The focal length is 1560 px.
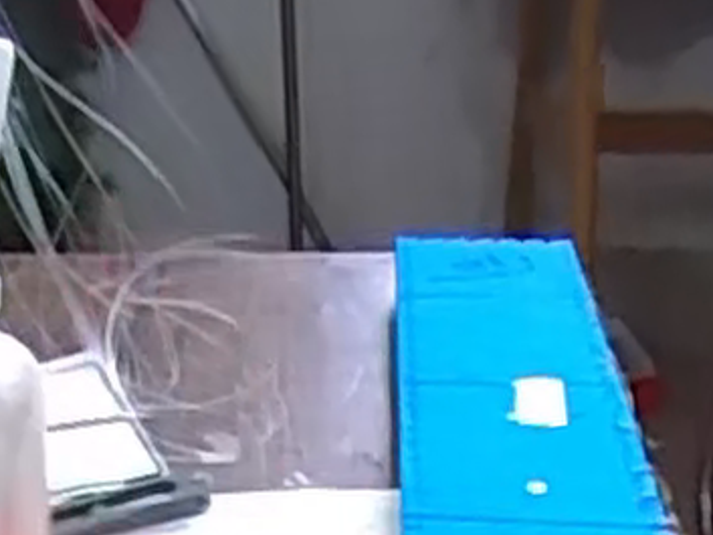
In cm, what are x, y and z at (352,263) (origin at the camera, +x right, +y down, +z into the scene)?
(-0.2, -0.2, 73.9)

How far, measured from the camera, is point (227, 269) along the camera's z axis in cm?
69.6

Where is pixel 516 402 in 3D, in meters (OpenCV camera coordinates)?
(0.056, 0.047, 0.546)

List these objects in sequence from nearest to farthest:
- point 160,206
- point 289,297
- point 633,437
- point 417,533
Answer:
point 417,533, point 633,437, point 289,297, point 160,206

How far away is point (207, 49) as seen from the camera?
1.867 metres

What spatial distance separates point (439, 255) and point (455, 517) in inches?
8.58

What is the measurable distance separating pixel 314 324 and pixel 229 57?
4.111 feet

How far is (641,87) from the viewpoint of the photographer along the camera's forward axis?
1987 mm

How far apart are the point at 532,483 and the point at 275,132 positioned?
1.531 m

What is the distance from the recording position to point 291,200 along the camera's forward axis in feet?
6.834

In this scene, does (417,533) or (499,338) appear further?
(499,338)

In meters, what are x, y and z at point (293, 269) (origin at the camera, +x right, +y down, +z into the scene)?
(-0.029, 0.001, 0.726)

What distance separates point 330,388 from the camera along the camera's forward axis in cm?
62.0

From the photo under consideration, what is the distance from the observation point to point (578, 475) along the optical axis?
498 mm

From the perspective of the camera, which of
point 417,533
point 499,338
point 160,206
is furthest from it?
point 160,206

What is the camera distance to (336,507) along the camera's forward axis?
20.49 inches

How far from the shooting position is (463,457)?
512mm

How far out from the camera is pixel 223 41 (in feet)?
6.111

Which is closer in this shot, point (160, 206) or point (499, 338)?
point (499, 338)

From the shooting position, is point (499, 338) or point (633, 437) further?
point (499, 338)

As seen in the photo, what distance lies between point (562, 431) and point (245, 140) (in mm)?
1474

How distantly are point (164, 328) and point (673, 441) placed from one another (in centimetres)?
154.1

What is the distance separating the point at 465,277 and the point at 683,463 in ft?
4.917
